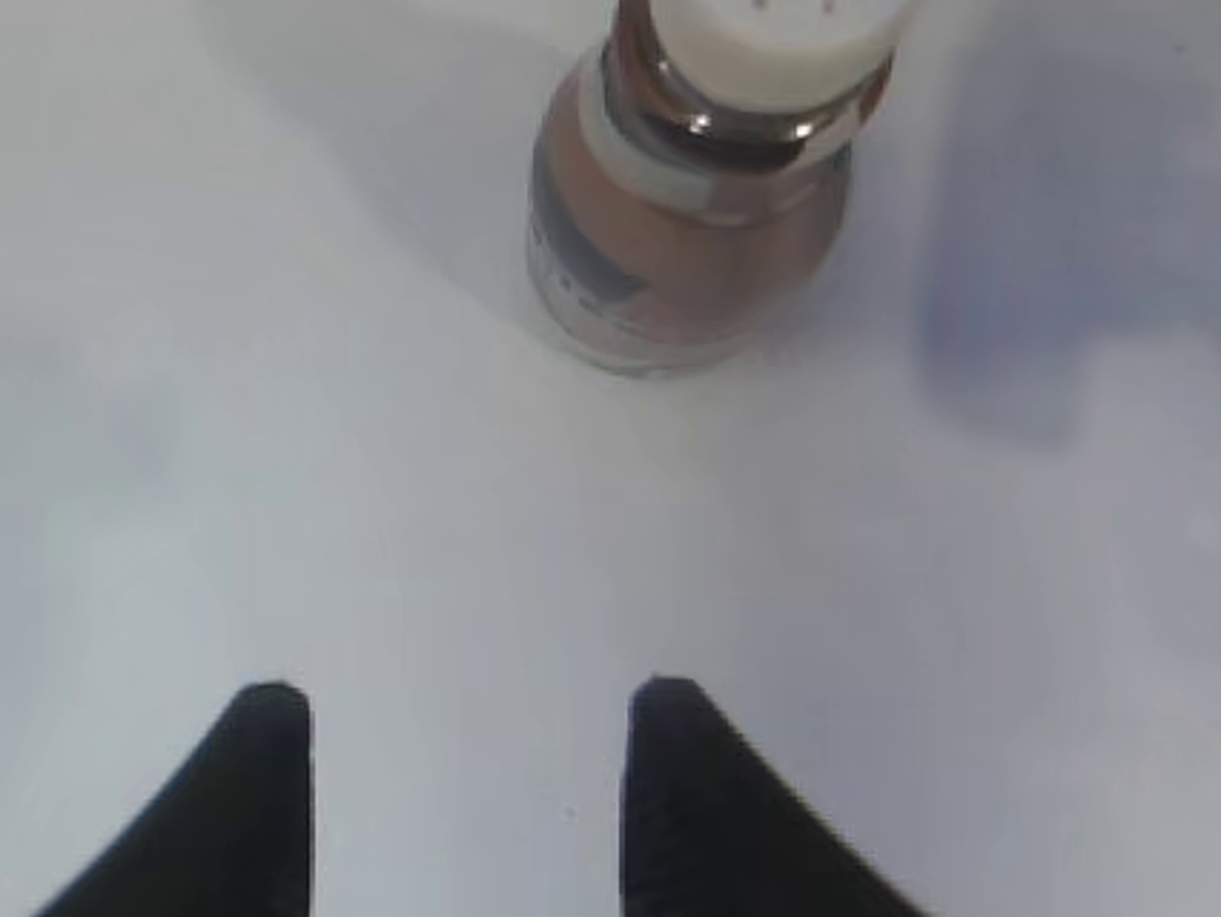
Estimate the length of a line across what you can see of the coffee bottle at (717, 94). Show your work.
True size ≈ 4.0 cm
Opposite edges: (594, 52), (855, 142)
Size in the image = √((855 - 594)² + (142 - 52)²) = 276 px
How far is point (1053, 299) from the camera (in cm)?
32.3
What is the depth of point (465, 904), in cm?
31.2
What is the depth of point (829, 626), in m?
0.316
